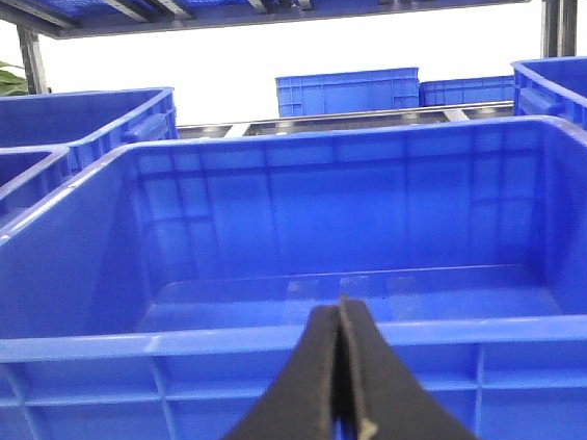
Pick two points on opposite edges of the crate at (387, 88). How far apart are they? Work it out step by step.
True size ≈ 41.8 cm
Edges: (278, 97), (417, 87)
Apparent size = √((417 - 278)² + (97 - 87)²) = 139 px
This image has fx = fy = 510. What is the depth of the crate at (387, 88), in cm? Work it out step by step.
Distance from the camera = focal length × true size / apparent size = 510 × 41.8 / 139 = 153.4 cm
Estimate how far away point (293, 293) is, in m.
0.533
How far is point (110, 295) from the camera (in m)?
0.451
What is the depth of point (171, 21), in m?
2.102
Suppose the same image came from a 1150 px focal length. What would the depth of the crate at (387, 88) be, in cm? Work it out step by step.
Distance from the camera = focal length × true size / apparent size = 1150 × 41.8 / 139 = 345.8 cm
